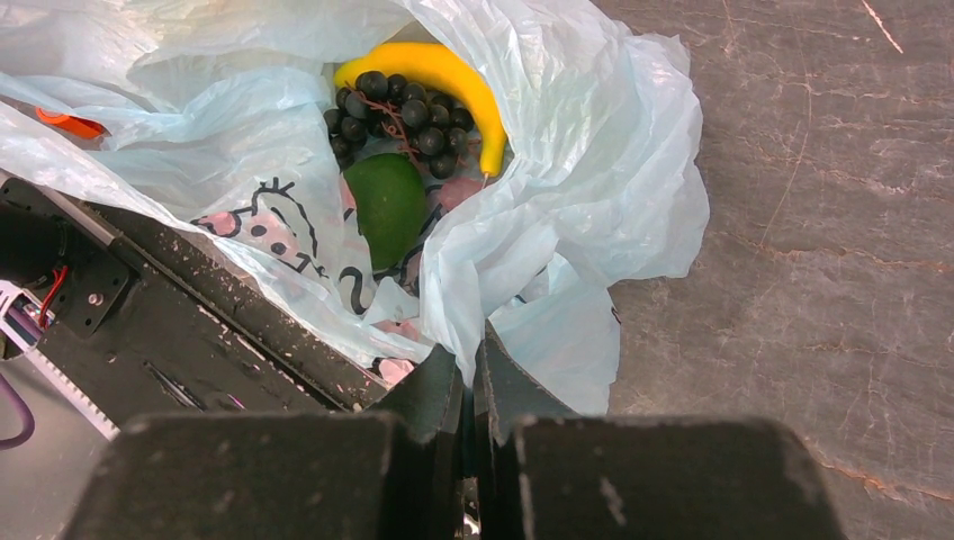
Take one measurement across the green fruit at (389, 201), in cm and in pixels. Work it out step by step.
Actual size ≈ 7.0 cm
Endpoints: (376, 155), (405, 253)
Size in pixels = sqrt((405 - 376)^2 + (253 - 155)^2) = 102 px
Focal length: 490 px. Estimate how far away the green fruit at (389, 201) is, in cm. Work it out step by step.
Depth = focal length * actual size / size in pixels = 490 * 7.0 / 102 = 33.6 cm
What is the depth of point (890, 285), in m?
0.285
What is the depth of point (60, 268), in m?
0.420
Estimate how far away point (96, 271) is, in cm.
41.6
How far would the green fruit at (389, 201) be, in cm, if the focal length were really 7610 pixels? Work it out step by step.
Depth = focal length * actual size / size in pixels = 7610 * 7.0 / 102 = 522.3 cm
